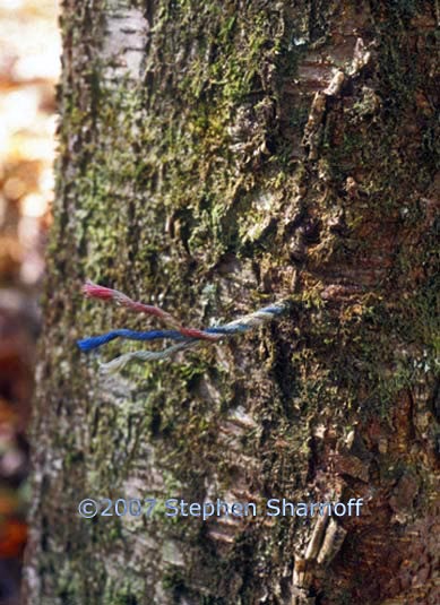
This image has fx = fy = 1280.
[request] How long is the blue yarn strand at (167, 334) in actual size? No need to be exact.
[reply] 0.06 meters
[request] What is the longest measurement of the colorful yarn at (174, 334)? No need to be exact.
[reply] 0.07 meters
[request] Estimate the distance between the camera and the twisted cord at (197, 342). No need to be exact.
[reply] 0.41 meters
